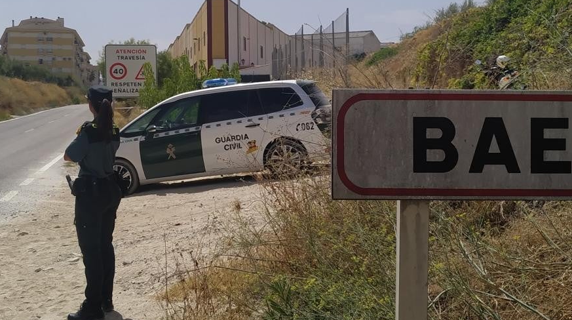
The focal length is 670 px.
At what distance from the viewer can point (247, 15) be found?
3916 centimetres

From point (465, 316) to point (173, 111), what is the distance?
861 cm

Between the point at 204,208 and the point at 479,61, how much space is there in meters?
4.06

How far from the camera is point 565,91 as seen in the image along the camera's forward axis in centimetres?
231

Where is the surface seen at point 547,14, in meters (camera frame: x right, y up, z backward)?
(4.39, 2.46, -11.57)

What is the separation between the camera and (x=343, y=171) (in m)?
2.25

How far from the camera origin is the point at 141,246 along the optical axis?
7482 millimetres

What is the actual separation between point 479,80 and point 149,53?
1481cm

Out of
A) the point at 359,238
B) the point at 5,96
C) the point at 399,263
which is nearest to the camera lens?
the point at 399,263

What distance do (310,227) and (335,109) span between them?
2.39 meters

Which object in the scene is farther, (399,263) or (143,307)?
(143,307)

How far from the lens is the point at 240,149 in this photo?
11.3 m

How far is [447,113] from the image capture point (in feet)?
7.45

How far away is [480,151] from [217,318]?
2.31 metres

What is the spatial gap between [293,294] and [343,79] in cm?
241

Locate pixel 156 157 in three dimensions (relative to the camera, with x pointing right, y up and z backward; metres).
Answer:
(-2.24, 0.04, -11.50)

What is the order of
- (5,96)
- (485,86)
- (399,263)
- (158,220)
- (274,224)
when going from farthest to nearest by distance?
1. (5,96)
2. (158,220)
3. (485,86)
4. (274,224)
5. (399,263)

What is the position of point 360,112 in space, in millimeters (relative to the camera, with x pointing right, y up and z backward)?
(245, 158, -2251)

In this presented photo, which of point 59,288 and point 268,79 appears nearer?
point 59,288

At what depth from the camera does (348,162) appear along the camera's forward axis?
2.25m

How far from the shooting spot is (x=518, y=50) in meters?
8.80

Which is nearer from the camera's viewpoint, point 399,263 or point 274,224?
point 399,263

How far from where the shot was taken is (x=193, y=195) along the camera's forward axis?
10551 millimetres
